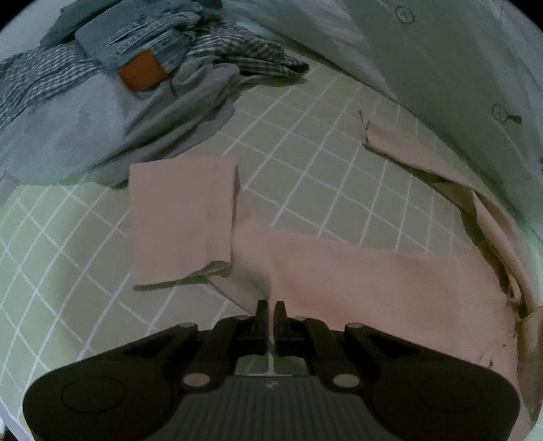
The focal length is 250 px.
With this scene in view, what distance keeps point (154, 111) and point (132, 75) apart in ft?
0.175

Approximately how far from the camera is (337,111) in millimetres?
299

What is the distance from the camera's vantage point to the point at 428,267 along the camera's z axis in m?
0.213

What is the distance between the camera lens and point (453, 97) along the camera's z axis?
0.864ft

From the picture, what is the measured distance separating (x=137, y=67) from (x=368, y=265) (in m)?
0.297

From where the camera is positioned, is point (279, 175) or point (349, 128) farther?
point (349, 128)

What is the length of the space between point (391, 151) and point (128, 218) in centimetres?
29.9

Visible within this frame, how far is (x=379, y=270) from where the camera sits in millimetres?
202

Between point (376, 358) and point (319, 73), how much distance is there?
1.341 ft

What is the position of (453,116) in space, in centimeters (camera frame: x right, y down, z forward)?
(28.8, -19.9, 29.0)

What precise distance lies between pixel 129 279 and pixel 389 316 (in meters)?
0.209

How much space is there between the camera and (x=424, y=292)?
201mm

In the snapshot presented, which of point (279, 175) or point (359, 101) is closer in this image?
point (279, 175)

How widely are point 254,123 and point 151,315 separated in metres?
0.218

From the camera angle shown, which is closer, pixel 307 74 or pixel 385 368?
pixel 385 368

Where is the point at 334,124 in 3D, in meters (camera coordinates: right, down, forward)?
(0.077, -0.146, 0.286)

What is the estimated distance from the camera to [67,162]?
0.183 metres

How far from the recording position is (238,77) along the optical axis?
0.855 feet

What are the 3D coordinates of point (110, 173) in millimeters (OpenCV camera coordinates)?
(-149, -64, 195)

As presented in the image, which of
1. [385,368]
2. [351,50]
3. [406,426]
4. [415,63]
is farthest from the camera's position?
[351,50]

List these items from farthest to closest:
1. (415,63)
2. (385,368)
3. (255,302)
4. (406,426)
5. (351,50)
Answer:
(351,50) > (415,63) > (255,302) > (385,368) > (406,426)

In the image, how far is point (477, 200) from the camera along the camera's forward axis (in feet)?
0.814

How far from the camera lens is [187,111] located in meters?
0.215
